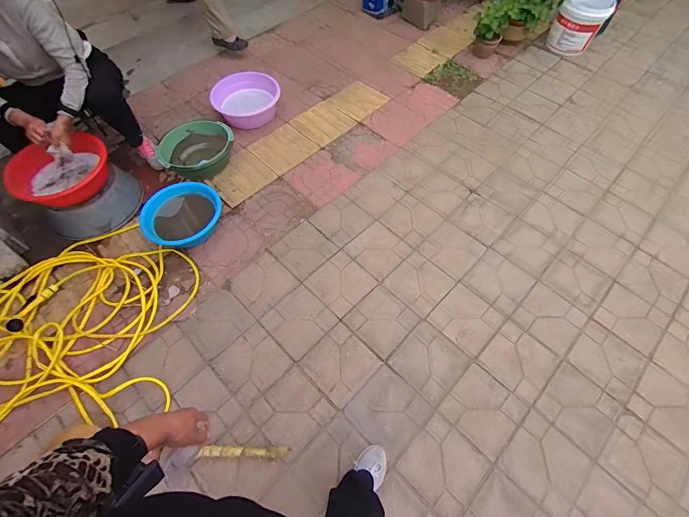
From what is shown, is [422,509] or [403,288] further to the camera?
[403,288]

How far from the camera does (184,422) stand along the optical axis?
21.23 inches

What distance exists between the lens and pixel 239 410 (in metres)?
1.18

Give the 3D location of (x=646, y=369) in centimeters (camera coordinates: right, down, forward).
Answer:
(112.6, 41.5, 126.1)

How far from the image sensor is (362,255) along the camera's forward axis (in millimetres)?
1490

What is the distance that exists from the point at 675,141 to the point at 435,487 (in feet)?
7.10

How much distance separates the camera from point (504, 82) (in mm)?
2092

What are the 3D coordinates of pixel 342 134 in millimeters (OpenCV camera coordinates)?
(-10, -679, 1856)

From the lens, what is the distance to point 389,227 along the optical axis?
1575 mm

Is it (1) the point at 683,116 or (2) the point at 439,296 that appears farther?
(1) the point at 683,116

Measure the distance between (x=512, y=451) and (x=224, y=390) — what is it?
1.00 m

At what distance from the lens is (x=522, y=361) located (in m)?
1.27

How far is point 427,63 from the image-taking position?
2165 millimetres

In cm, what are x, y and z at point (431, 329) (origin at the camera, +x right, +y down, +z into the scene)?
(33.9, 27.9, 132.3)

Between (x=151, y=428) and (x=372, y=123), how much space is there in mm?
1797

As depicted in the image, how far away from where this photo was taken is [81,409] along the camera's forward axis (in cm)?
114.9

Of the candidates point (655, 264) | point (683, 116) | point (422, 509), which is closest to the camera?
point (422, 509)

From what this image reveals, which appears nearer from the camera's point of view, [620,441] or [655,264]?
[620,441]

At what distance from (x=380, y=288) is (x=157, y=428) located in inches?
40.45

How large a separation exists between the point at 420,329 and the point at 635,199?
1.29m

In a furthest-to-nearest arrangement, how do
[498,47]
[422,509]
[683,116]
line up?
[498,47] > [683,116] > [422,509]

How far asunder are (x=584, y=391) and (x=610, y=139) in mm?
1419

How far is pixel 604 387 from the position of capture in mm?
1220
